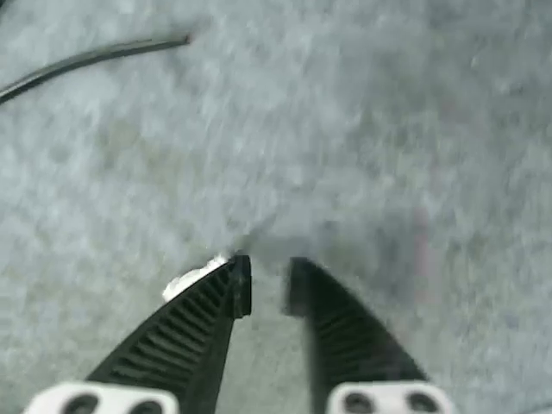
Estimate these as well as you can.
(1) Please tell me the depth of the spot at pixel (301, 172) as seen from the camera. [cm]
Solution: 17 cm
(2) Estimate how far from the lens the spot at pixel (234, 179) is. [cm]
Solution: 17 cm
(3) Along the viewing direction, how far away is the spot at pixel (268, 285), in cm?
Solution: 20 cm
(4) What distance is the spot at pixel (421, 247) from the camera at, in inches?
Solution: 7 in
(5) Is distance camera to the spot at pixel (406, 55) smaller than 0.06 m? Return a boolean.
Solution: False
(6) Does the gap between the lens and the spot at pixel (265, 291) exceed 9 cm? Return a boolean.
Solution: True
